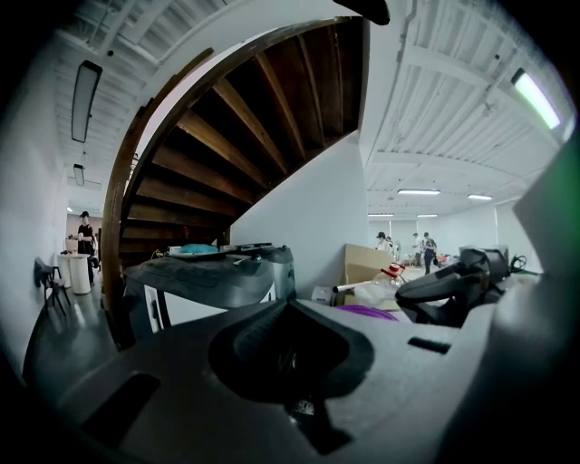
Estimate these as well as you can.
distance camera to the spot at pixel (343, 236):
1.43 metres.
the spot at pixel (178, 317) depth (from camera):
0.30 metres.
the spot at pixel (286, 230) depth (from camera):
1.56 metres.
